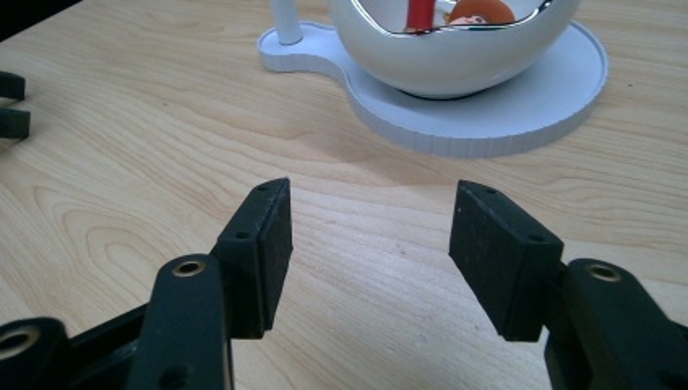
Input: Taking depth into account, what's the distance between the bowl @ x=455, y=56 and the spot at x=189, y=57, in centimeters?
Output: 26.9
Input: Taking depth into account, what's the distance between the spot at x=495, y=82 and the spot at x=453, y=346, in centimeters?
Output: 13.5
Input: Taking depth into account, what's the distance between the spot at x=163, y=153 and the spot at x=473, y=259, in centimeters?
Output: 23.1
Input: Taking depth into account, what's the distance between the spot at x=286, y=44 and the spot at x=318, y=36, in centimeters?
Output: 2.8
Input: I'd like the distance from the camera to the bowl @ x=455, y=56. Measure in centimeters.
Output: 16.6
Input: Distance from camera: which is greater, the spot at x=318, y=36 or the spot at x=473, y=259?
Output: spot at x=318, y=36
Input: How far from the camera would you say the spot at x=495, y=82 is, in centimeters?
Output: 18.8
